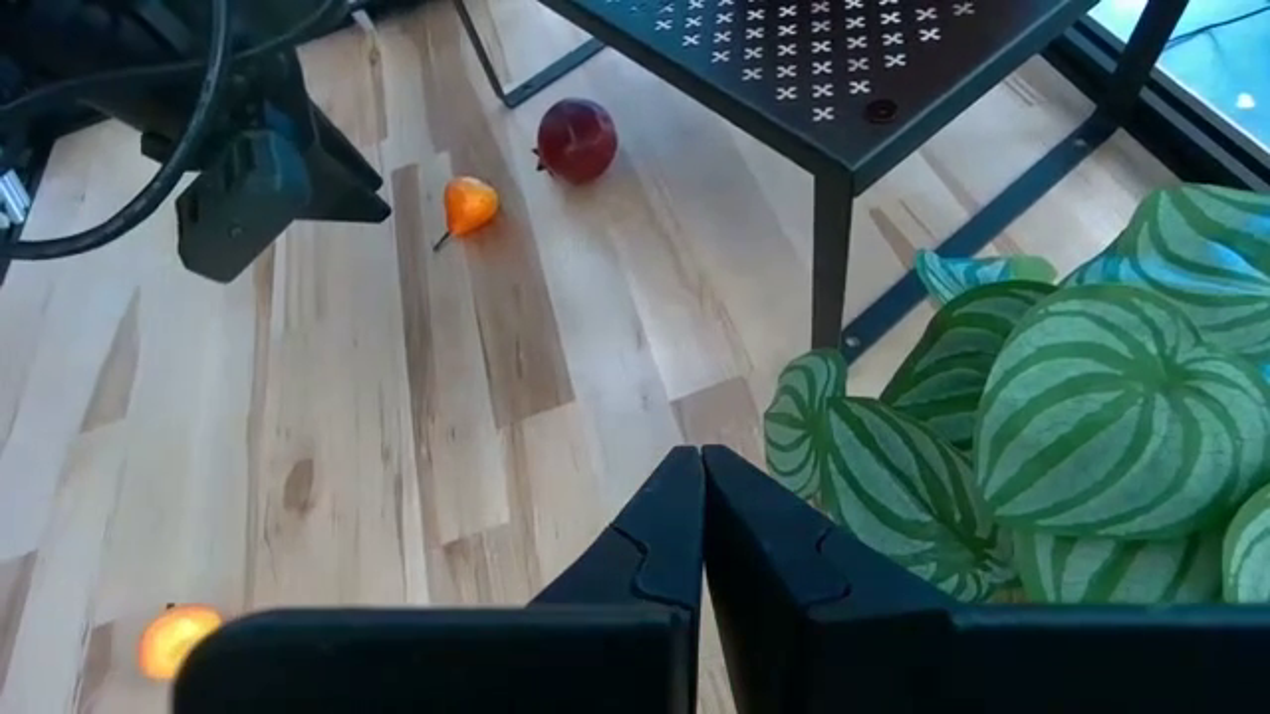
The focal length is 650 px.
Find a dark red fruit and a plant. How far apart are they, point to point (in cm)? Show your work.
Dark red fruit: at (576, 149), depth ≈ 38.0 cm
Plant: at (1046, 469), depth ≈ 15.0 cm
Difference across the image ≈ 20.1 cm
Depth difference = 38.0 − 15.0 = 23.0 cm
Distance = √(difference across the image² + depth difference²) = √(20.1² + 23.0²) = 30.5 cm
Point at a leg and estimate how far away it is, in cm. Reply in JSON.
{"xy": [836, 187], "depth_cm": 19.7}
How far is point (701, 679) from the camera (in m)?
0.252
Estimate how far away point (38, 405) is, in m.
0.407
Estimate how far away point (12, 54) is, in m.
0.222
